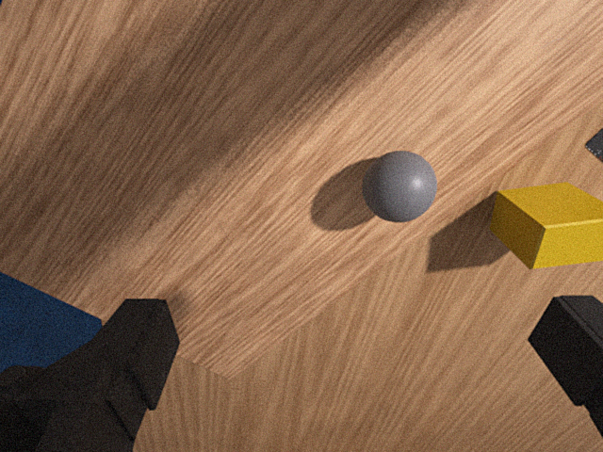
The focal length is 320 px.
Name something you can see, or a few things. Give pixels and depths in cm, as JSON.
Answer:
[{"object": "block", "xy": [549, 224], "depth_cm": 19.4}, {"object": "ball", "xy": [399, 186], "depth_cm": 18.3}]

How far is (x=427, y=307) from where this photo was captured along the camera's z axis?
0.989ft

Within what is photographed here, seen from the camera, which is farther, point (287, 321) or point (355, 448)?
point (355, 448)

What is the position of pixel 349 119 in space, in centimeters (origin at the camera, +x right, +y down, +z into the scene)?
(3.1, -6.9, 20.4)

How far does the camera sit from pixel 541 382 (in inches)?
14.72

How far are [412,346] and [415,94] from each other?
9.92 inches

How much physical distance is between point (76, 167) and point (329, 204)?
0.178 meters

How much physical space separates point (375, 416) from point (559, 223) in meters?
0.330

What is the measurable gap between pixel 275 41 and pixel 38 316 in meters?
1.459

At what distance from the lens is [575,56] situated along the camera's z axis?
189mm

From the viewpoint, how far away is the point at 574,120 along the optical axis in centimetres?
20.9

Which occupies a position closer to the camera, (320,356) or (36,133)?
(36,133)

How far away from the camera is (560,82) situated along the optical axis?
196 millimetres

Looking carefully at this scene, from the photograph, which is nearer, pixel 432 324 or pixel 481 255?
pixel 481 255

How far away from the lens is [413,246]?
0.263 meters

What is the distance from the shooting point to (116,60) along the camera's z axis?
0.183m

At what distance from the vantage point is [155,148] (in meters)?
0.211

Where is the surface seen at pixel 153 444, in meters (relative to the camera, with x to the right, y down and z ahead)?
(-0.200, 0.296, 0.426)
